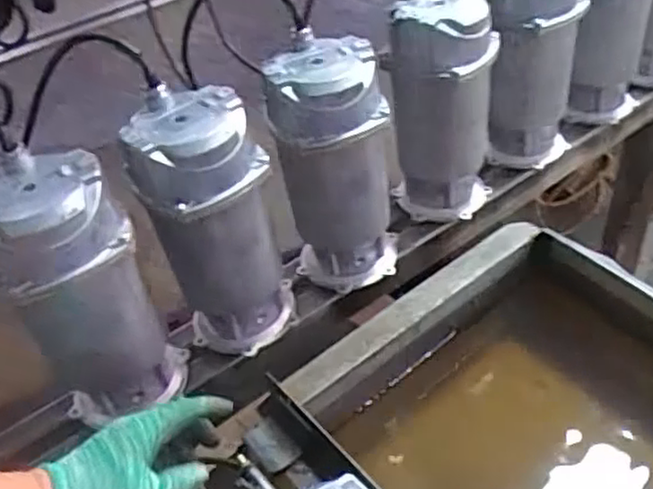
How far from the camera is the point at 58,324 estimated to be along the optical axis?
2.302ft

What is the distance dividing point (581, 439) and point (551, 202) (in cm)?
118.9

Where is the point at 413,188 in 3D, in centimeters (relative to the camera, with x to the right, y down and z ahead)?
(12.9, -8.3, 101.9)

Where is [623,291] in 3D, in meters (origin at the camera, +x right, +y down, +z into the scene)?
(0.392, 0.062, 0.900)

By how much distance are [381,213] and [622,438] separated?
0.443 metres

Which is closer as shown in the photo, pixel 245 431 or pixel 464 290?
pixel 245 431

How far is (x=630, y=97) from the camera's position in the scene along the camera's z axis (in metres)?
1.130

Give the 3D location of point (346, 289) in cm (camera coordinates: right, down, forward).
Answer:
(2.7, 5.9, 91.2)

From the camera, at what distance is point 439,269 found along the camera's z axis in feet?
3.099

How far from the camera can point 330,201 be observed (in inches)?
32.48

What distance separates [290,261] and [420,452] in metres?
0.311

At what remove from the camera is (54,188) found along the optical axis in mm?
638

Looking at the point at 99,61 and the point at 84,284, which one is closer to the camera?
the point at 84,284

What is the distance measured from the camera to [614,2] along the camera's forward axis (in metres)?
1.002

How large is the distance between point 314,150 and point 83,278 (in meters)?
0.268

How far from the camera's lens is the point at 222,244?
0.713m

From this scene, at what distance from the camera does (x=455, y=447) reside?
3.072ft

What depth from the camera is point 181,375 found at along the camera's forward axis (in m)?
0.848

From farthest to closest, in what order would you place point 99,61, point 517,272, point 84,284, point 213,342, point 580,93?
point 99,61 > point 580,93 > point 517,272 > point 213,342 > point 84,284

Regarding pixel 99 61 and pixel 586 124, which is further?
pixel 99 61

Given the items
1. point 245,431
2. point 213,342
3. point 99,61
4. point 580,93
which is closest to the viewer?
point 245,431

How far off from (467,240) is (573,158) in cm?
25.8

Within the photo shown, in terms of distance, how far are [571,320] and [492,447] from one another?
0.208 meters
